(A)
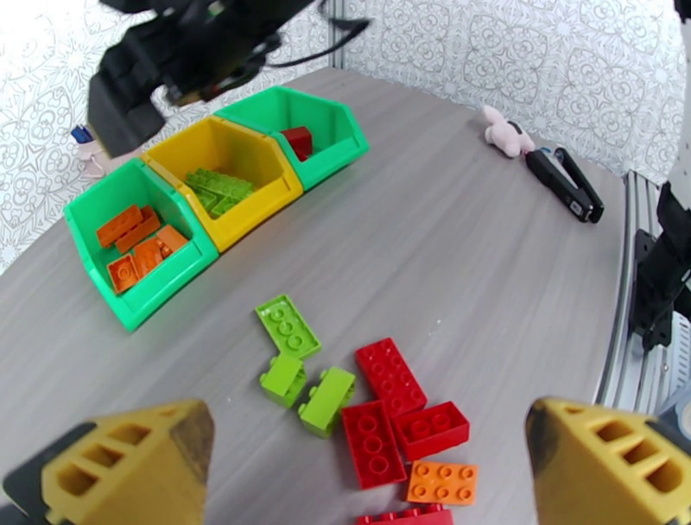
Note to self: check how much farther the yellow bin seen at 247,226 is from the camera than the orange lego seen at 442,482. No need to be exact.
Approx. 0.14 metres
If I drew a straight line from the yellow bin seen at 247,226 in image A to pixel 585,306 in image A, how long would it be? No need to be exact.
Approx. 0.37 metres
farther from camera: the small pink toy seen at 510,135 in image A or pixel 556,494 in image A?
The small pink toy seen at 510,135 in image A
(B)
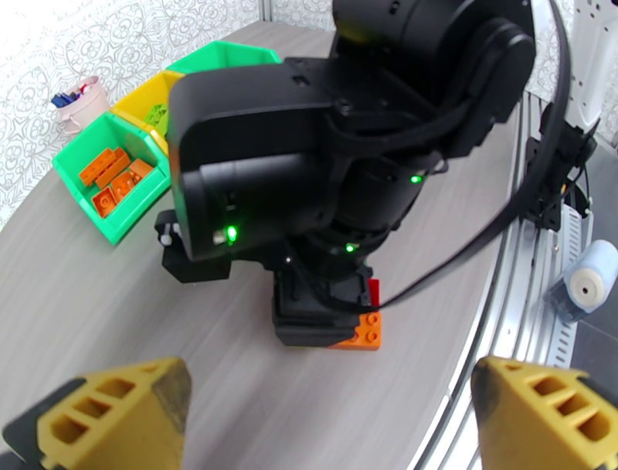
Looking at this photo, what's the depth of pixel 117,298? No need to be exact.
Approx. 0.30 metres
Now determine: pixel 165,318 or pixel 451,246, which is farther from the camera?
Pixel 451,246
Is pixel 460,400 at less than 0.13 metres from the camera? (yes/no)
No
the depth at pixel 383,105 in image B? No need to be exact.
Approx. 0.11 metres
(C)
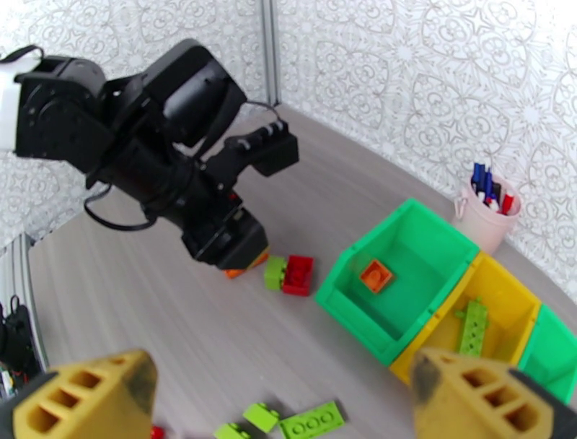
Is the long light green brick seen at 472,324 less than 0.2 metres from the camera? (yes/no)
No
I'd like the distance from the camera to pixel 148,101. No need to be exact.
Approx. 0.17 metres
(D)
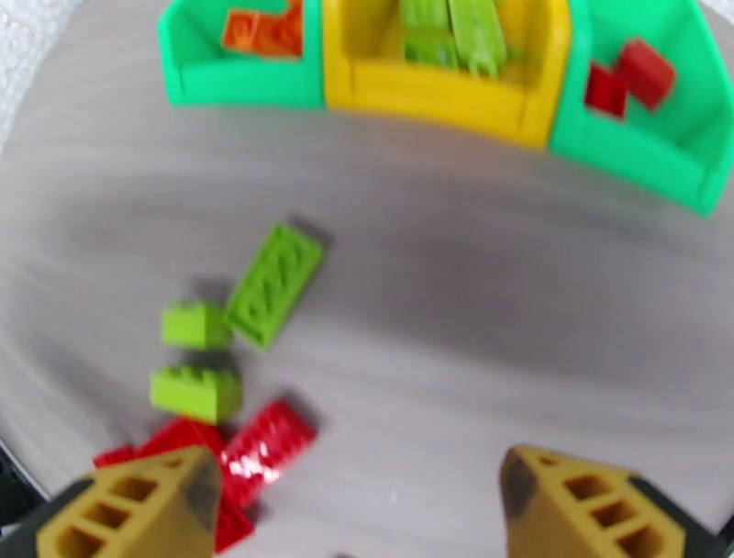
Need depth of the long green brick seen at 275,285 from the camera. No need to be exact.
Approx. 0.21 metres
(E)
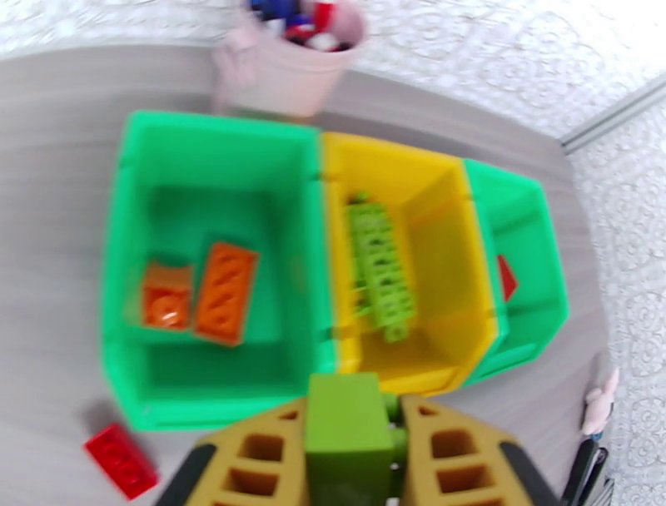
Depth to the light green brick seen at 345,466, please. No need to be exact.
Approx. 0.06 metres
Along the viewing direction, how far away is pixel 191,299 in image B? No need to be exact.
Approx. 0.30 metres
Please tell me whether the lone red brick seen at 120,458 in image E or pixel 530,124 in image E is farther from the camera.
Pixel 530,124 in image E
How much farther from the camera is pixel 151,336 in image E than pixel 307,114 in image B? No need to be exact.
0.09 metres
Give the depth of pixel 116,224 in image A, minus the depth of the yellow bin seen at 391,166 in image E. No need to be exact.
0.10 metres
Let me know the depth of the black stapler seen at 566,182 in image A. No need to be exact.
Approx. 0.44 metres
